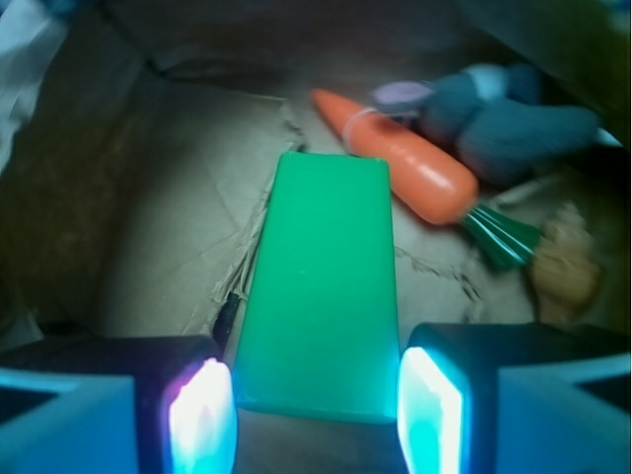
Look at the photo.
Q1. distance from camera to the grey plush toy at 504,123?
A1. approximately 11.8 cm

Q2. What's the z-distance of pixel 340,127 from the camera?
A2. approximately 15.7 cm

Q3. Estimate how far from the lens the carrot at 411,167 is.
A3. approximately 14.2 cm

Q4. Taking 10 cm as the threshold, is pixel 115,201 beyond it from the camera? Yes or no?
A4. yes

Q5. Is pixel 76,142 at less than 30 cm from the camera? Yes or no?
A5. yes

